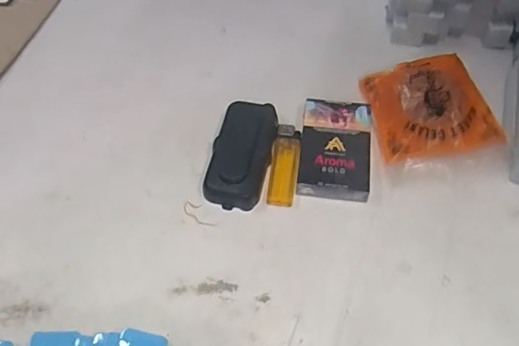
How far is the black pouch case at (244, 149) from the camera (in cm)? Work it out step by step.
Endpoints: (255, 103), (226, 210)
Actual size ≈ 10.2 cm
Size in pixels = √((255 - 226)² + (210 - 103)²) = 111 px
Focal length ≈ 480 px
Distance from the camera = focal length × actual size / size in pixels = 480 × 10.2 / 111 = 44.1 cm
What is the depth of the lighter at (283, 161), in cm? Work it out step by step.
Endpoints: (289, 125), (278, 206)
Actual size ≈ 7.4 cm
Size in pixels = √((289 - 278)² + (206 - 125)²) = 82 px
Distance from the camera = focal length × actual size / size in pixels = 480 × 7.4 / 82 = 43.3 cm
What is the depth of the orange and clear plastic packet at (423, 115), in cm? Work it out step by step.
Endpoints: (373, 128), (483, 97)
Actual size ≈ 10.5 cm
Size in pixels = √((483 - 373)² + (128 - 97)²) = 114 px
Distance from the camera = focal length × actual size / size in pixels = 480 × 10.5 / 114 = 44.2 cm
